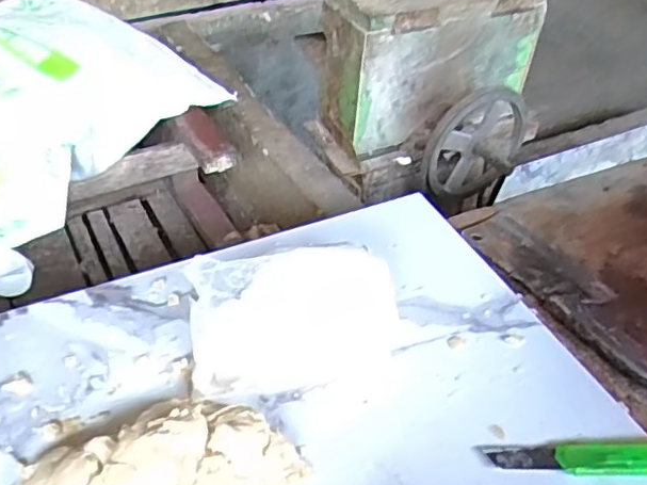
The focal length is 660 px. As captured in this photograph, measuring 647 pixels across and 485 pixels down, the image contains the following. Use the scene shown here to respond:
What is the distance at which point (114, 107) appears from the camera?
1013 mm

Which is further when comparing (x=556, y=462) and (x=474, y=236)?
(x=474, y=236)

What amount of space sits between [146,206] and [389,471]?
3.053 ft

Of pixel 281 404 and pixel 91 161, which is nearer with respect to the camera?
pixel 281 404

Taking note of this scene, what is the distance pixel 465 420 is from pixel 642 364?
0.537ft

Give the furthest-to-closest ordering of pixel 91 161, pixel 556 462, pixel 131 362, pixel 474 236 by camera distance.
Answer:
pixel 91 161 > pixel 474 236 > pixel 131 362 > pixel 556 462

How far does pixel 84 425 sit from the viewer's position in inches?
19.56

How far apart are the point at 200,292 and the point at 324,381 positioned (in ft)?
0.398

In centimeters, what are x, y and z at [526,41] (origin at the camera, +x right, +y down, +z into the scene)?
(33.9, -33.7, 109.0)

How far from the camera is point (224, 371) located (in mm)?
520

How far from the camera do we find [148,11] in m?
1.554

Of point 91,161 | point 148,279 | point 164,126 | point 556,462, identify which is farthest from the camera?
point 164,126

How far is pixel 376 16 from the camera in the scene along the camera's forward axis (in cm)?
91.4

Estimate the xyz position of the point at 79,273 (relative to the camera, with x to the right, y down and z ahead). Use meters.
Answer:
(-0.420, 0.053, 1.145)

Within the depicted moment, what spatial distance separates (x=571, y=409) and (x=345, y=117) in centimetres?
62.8

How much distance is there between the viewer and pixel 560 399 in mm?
534

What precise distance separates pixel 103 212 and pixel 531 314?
2.965 feet

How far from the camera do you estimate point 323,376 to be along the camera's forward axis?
530 millimetres

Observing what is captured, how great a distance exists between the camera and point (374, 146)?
1.058m

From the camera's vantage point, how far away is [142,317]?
57.7cm

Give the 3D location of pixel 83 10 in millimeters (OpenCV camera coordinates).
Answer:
(-404, -392, 1110)

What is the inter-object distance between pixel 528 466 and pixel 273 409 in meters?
0.192

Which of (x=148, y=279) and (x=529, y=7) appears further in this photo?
(x=529, y=7)
